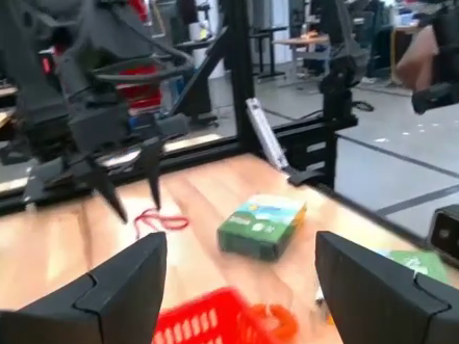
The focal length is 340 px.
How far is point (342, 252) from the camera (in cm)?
8.8
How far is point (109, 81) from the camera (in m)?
0.323
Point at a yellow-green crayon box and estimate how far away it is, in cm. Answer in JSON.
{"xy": [255, 233], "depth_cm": 37.3}
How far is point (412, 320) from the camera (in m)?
0.063
